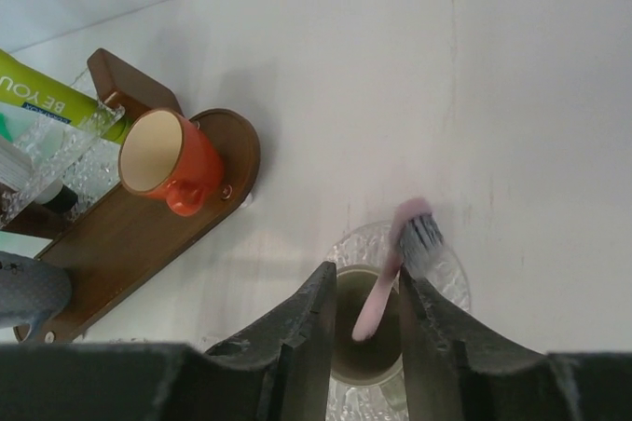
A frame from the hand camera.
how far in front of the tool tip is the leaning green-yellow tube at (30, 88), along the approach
7.6in

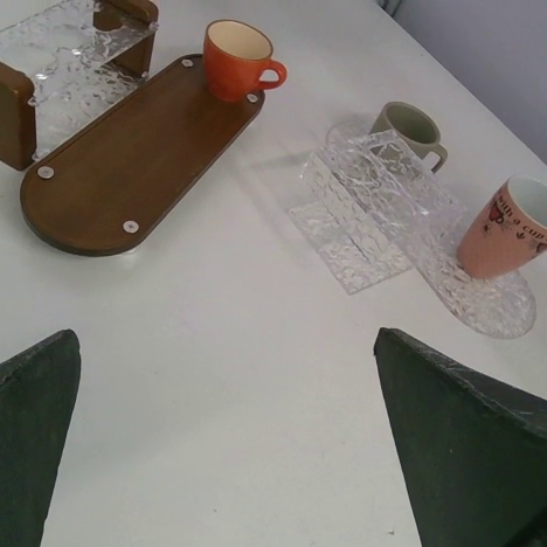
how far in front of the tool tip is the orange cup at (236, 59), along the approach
13.9in

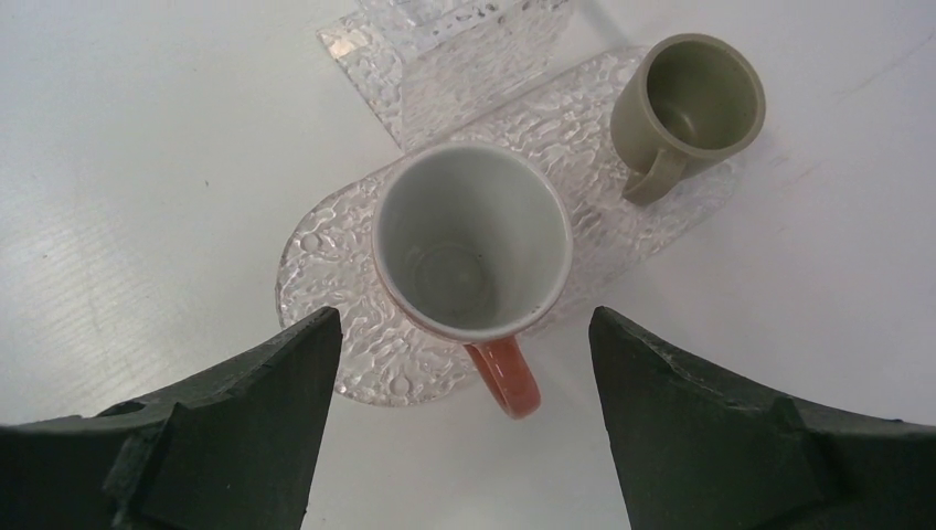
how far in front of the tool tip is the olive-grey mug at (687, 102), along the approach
6.1in

